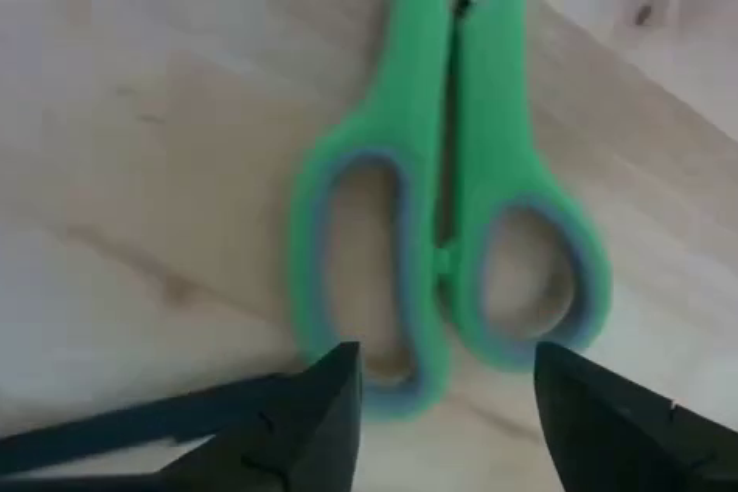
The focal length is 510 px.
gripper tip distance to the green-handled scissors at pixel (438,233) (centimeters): 3
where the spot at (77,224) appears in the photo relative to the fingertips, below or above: above
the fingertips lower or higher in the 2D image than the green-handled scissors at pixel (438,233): lower
